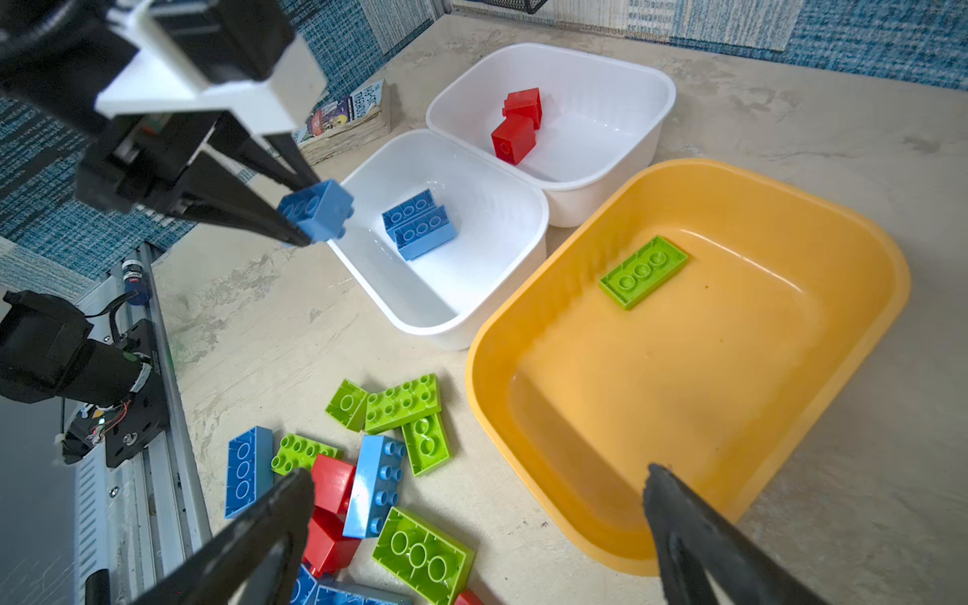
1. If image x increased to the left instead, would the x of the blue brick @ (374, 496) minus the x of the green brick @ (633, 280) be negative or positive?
positive
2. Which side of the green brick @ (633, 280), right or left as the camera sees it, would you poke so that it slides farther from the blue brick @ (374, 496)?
left
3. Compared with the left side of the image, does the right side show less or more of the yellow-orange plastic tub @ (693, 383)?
more
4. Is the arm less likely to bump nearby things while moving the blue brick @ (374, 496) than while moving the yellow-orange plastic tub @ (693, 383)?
yes
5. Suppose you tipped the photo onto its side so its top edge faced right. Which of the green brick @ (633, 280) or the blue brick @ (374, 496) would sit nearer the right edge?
the green brick
